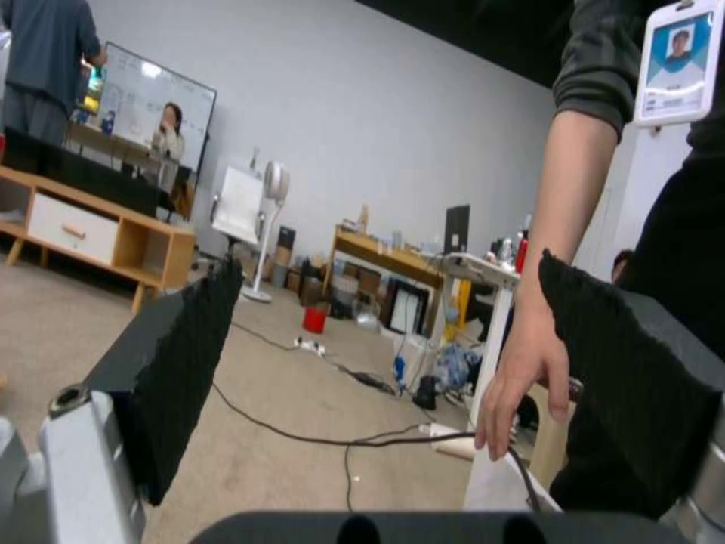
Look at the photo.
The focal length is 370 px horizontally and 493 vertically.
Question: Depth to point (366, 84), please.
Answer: 5151 mm

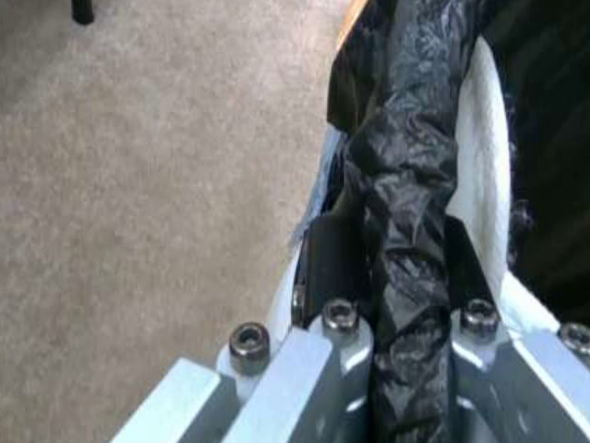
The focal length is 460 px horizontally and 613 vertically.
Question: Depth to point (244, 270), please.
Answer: 510 mm

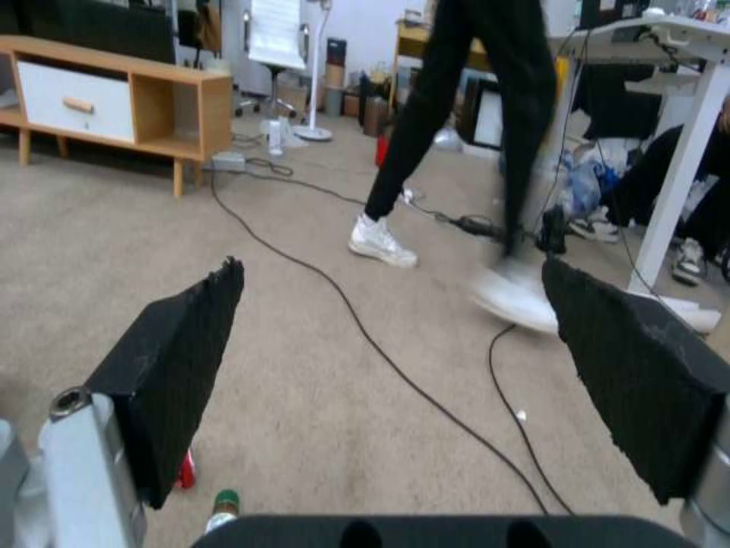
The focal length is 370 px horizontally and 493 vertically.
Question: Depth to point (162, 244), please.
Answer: 1264 mm

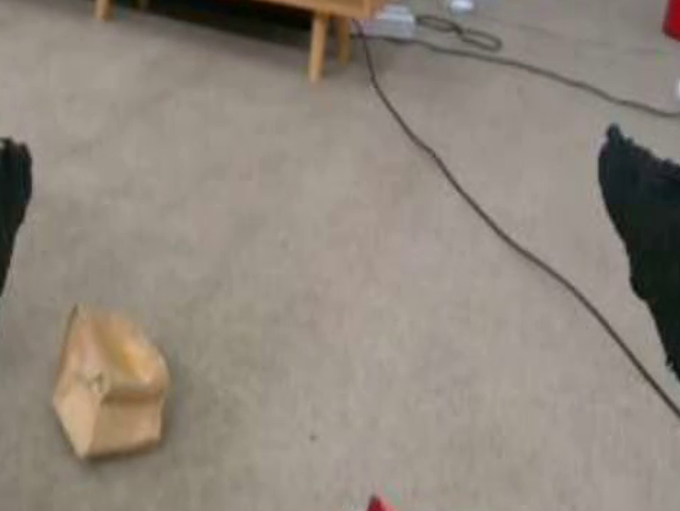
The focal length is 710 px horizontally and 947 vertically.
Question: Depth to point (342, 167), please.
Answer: 1413 mm

